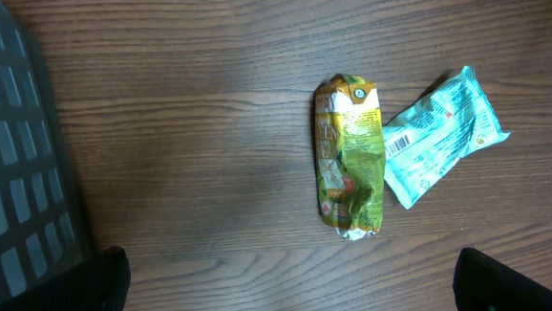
How far from the camera would you say point (397, 191) is? Reply in plain English.

Estimated at 0.300 m.

How far is point (325, 172) from point (473, 157)? Reply in plain English.

Best guess: 0.170 m.

How far off is point (325, 172) from whoever took this picture? Reply in plain English.

Roughly 0.288 m from the viewpoint.

Depth reading at point (153, 226)? Reply in plain English.

Point (153, 226) sits about 0.301 m away.

